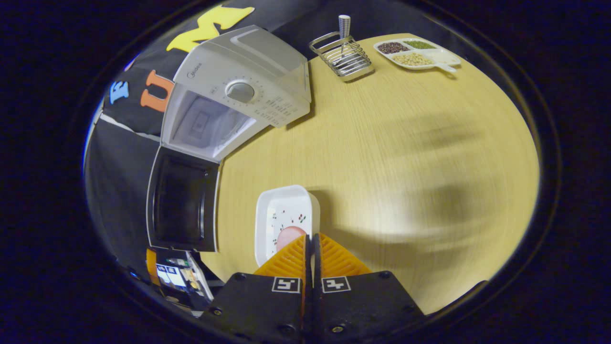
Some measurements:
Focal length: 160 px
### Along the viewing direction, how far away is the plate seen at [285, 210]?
211 mm

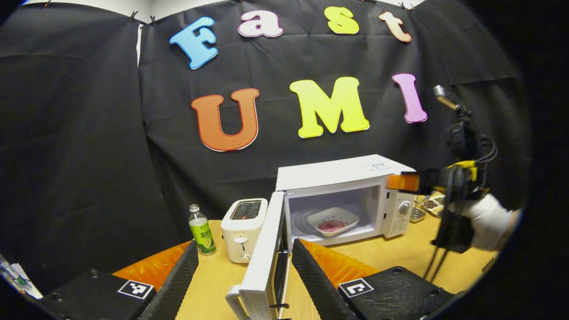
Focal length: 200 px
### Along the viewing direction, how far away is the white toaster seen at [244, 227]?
455 mm

